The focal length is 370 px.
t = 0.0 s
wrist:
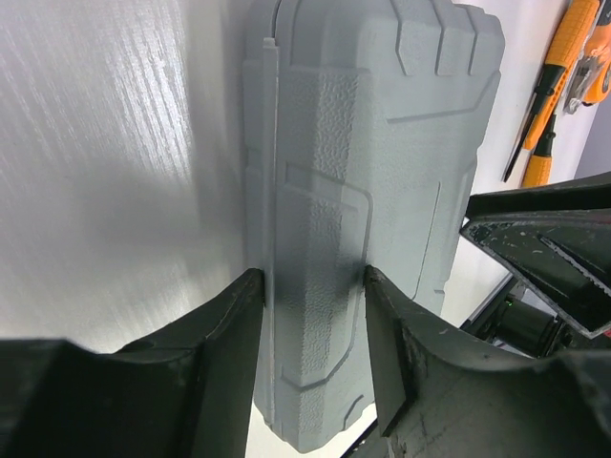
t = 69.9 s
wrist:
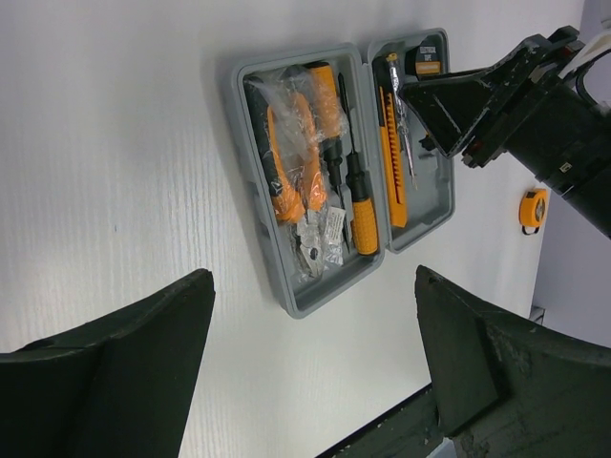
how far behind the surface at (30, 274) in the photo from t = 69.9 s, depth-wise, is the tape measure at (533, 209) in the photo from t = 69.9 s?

Estimated 15.8 inches.

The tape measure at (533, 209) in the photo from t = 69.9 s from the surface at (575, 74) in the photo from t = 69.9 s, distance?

I'd say 16.3 inches.

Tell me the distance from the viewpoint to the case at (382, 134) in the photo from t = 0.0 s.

4.8 inches.

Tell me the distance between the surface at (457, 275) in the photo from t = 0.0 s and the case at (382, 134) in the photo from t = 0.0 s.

Looks like 11.0 inches.

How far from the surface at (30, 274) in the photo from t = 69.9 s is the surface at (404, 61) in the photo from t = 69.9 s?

I get 13.3 inches.

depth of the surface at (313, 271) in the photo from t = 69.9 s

Roughly 12.2 inches.

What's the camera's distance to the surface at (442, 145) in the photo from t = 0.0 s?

Looks like 6.1 inches.

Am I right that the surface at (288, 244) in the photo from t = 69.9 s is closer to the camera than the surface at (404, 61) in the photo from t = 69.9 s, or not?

Yes.

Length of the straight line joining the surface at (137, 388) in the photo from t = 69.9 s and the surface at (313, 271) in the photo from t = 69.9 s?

Just about 9.0 inches.

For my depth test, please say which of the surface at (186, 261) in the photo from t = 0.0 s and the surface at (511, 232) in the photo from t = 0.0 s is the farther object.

The surface at (511, 232) in the photo from t = 0.0 s is deeper.

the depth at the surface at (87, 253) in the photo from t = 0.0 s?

Maybe 4.5 inches.

